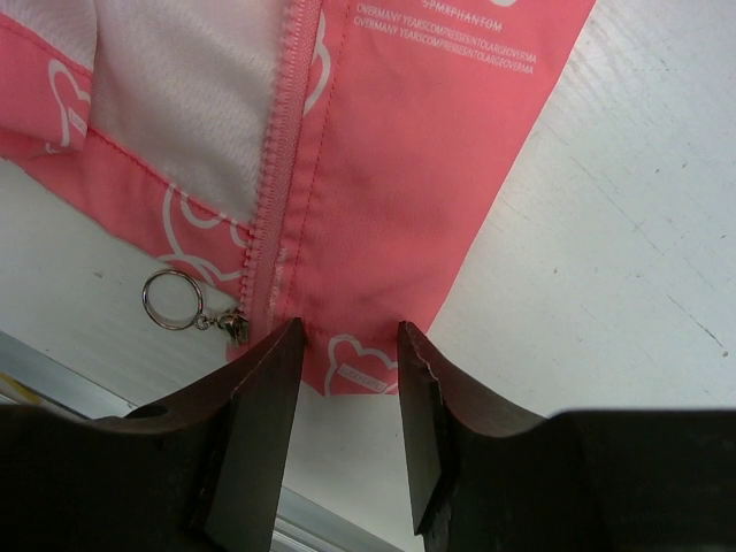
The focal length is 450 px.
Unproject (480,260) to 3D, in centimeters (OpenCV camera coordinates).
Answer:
(4.1, -0.8, 16.5)

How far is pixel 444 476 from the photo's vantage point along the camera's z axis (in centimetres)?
6.8

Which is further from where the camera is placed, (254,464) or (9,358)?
(9,358)

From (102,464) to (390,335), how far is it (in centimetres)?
11.6

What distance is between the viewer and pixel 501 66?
0.127 m

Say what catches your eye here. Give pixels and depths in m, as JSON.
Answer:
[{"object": "zipper slider", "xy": [236, 326], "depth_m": 0.155}]

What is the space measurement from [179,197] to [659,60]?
16.5 cm

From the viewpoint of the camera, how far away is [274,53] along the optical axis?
5.05 inches

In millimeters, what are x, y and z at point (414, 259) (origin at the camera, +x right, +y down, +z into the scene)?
(15, -7, 144)

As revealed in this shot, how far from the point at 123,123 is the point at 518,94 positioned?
0.119 meters

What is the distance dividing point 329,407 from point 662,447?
0.500 ft

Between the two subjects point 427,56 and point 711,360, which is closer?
point 427,56

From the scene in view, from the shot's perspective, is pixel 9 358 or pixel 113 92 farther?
pixel 9 358

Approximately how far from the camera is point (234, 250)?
14.9 centimetres

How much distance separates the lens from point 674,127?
0.157 metres

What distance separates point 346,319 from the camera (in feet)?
0.484

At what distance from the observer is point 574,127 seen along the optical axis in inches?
6.04

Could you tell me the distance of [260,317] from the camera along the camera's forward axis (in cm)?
15.2
